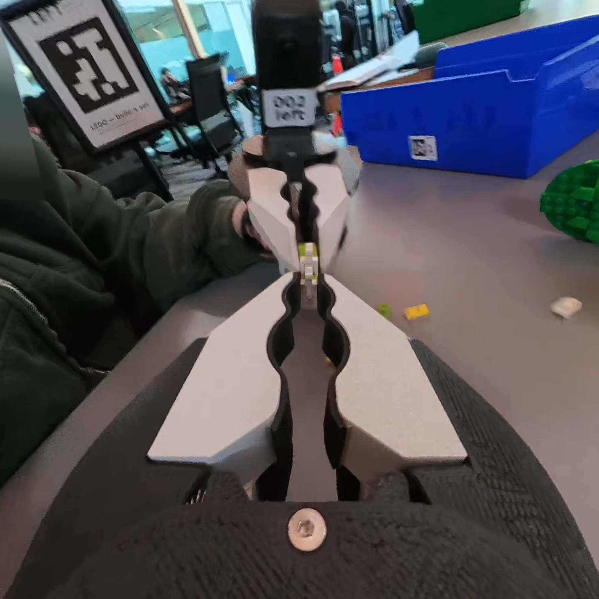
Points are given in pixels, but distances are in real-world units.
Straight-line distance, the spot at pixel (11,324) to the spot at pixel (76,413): 3.2 inches.
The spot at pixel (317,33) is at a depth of 8.0 inches.
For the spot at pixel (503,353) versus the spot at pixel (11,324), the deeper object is the spot at pixel (11,324).
